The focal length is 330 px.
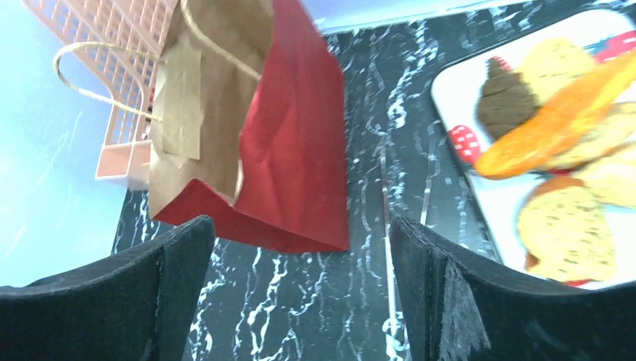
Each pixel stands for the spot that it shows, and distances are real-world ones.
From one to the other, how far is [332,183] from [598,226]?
303mm

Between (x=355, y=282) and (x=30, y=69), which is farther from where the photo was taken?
(x=30, y=69)

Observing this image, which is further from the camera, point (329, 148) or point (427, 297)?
point (329, 148)

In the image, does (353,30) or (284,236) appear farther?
(353,30)

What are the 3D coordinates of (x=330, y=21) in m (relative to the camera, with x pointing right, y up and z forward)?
(0.023, 0.298, 0.624)

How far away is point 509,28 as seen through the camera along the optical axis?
503 mm

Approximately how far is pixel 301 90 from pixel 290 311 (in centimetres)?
32.7

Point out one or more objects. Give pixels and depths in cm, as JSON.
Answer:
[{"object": "dark brown swirl", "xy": [503, 97], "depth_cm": 41.9}, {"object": "white rectangular tray", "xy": [492, 200], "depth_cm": 43.3}]

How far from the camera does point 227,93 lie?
0.446 m

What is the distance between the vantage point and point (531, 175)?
0.429 metres

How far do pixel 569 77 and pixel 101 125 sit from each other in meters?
0.828

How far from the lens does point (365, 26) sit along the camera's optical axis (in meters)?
0.603

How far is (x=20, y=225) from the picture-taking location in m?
0.566

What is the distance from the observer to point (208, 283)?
1.862ft

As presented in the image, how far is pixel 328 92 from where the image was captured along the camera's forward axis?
0.479 metres

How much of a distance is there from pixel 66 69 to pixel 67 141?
0.137 metres

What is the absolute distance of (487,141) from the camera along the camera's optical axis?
0.462 m

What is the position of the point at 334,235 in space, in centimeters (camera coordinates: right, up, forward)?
(2.2, -7.3, 44.5)
